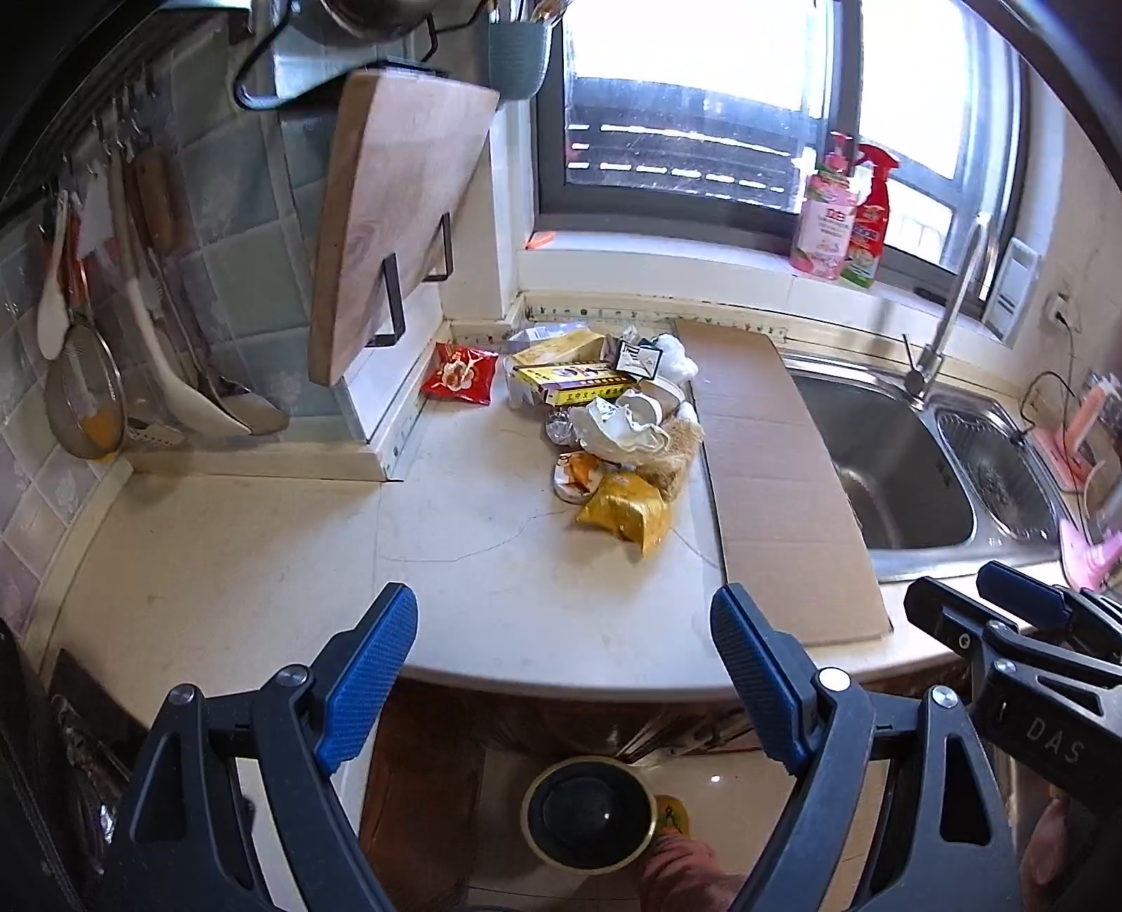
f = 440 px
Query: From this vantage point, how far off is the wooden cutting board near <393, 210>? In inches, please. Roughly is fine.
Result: 10 in.
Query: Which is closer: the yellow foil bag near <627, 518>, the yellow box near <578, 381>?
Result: The yellow foil bag.
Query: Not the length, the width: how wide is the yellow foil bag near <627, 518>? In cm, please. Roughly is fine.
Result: 7 cm.
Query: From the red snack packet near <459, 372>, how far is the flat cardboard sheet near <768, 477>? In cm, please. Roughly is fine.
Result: 38 cm.
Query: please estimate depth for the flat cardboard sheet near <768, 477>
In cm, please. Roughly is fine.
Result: 42 cm.
